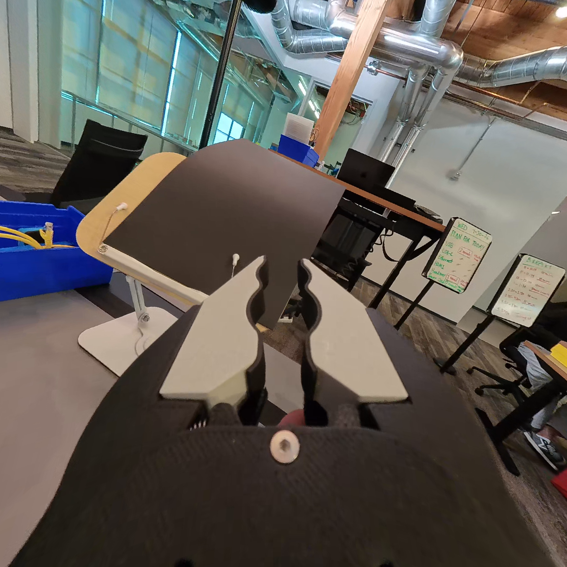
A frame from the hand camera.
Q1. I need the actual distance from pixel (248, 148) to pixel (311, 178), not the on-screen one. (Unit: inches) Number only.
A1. 6.4

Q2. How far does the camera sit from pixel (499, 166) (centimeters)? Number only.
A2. 341.0

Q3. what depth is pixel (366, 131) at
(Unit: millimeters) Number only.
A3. 3361

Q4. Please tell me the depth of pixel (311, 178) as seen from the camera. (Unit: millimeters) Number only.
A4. 543

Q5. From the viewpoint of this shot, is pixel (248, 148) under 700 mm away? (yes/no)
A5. yes

